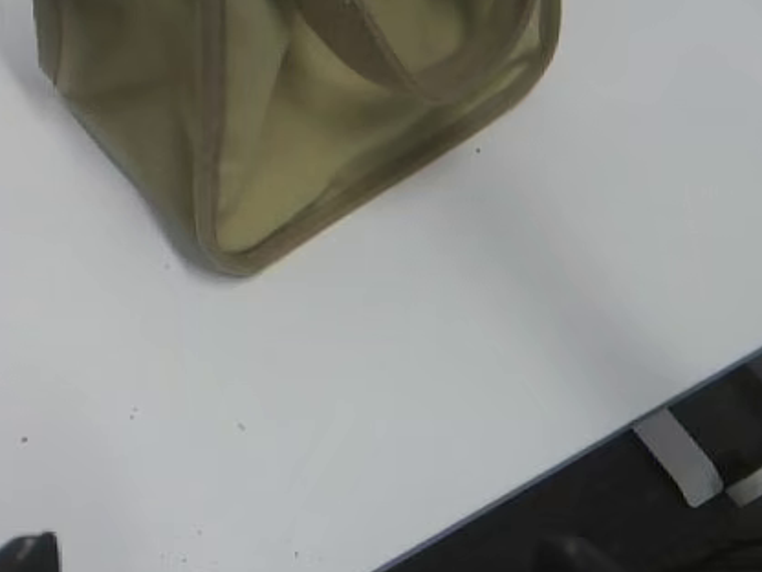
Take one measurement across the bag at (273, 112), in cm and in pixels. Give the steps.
True span ≈ 21.5 cm
Endpoints: (76, 112), (502, 112)
Apparent span = 502 - 76 = 426 px
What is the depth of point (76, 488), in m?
0.367
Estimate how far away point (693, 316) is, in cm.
42.9
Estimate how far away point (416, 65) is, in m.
0.368
